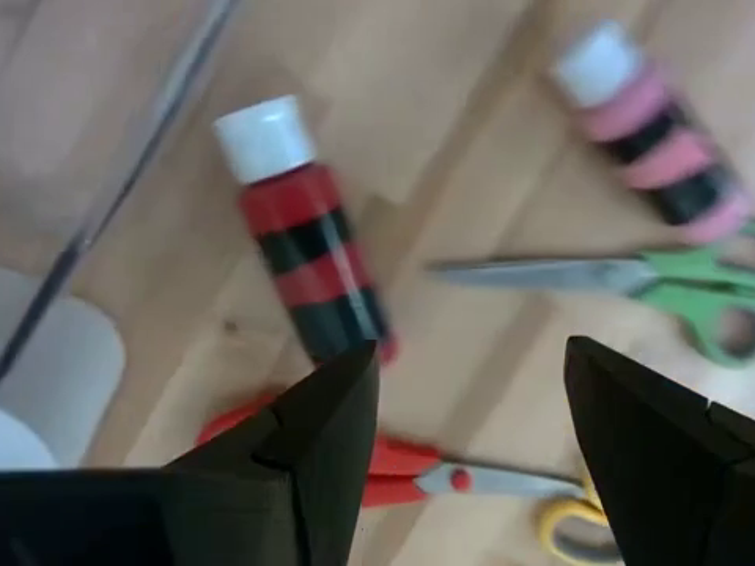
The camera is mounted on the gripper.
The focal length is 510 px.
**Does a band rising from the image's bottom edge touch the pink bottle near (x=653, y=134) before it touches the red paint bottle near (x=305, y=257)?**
no

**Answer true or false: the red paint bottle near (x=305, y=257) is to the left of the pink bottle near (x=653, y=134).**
true

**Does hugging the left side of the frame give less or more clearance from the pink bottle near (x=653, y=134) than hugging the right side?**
more

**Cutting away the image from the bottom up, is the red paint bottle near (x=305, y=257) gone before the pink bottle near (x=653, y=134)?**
yes

